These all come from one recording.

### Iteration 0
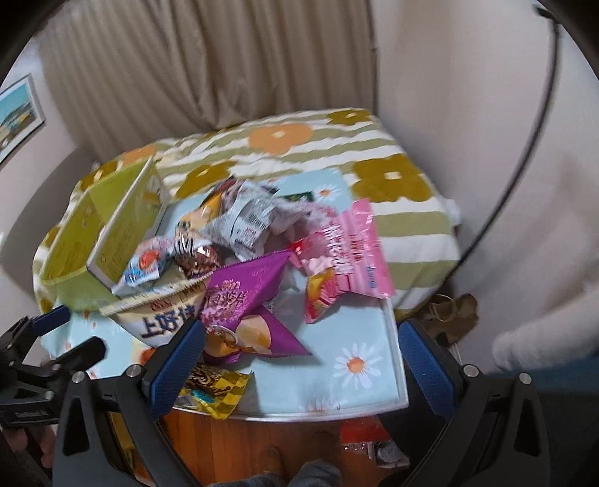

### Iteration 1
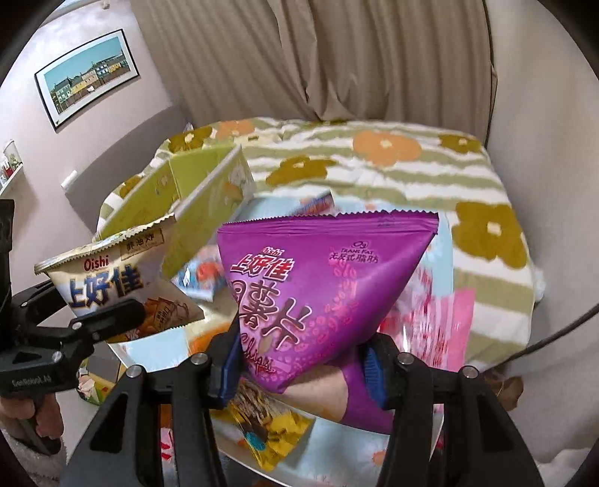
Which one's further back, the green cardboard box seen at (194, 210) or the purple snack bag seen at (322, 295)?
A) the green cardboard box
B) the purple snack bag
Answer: A
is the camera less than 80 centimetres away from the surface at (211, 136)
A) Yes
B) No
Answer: B
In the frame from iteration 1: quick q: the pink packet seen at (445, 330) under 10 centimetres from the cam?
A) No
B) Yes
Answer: A
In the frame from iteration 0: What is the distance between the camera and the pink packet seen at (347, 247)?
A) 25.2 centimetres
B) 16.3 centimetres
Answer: A
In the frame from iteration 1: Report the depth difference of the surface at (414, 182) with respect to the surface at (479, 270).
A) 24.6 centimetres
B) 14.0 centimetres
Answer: A
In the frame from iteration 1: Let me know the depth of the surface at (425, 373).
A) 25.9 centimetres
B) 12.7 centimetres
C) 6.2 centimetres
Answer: C
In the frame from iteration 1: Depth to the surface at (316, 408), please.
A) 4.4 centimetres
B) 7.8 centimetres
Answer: B
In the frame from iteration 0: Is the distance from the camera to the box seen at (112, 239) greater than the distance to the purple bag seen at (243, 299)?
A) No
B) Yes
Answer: B
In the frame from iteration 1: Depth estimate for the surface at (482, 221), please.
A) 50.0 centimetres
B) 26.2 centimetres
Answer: A
